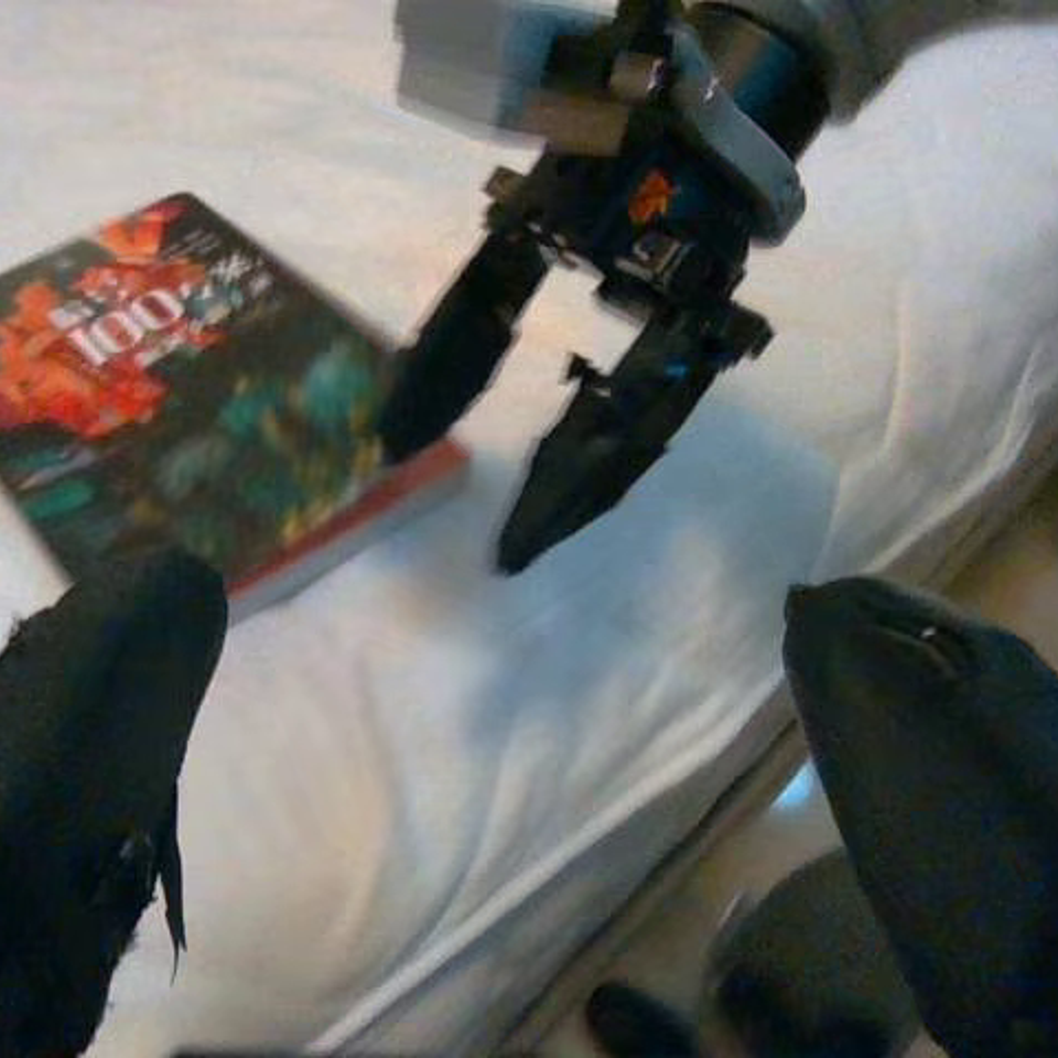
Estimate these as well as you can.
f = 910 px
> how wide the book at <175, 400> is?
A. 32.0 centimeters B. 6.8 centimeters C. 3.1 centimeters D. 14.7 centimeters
D
